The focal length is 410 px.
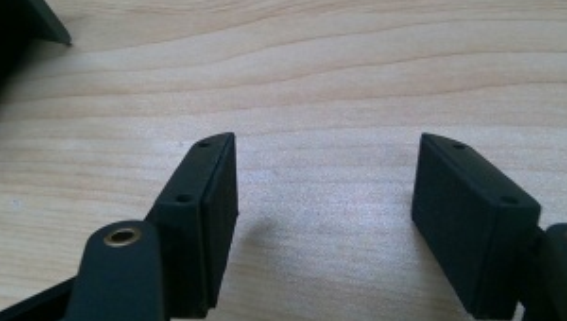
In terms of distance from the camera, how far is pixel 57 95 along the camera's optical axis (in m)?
0.152

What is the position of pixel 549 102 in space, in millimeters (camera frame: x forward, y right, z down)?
(118, 78, -17)

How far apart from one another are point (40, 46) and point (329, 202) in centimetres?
13.8

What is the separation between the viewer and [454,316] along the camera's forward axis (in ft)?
0.311

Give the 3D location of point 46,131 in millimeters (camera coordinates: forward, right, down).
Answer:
(144, -83, -10)

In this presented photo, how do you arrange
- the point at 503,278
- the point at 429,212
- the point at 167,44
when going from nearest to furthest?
the point at 503,278 < the point at 429,212 < the point at 167,44

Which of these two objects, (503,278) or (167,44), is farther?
(167,44)

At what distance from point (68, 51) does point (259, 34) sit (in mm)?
78

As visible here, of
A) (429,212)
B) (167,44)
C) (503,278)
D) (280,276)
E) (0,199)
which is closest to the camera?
(503,278)

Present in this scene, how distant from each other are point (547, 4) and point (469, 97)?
0.163 feet

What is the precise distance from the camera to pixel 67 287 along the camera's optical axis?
0.222 feet

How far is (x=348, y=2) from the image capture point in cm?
15.2

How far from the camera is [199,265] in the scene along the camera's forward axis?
2.87 inches

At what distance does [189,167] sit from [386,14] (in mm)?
100

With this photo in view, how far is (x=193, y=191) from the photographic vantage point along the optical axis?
0.243ft

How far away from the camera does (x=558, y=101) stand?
0.386ft

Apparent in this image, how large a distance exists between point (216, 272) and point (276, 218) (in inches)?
1.48

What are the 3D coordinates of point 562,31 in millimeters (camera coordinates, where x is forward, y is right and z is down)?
(130, 91, -42)

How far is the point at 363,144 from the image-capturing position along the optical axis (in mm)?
121

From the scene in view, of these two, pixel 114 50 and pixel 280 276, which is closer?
pixel 280 276

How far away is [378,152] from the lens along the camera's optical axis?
0.119 m

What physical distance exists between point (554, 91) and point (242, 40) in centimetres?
10.4
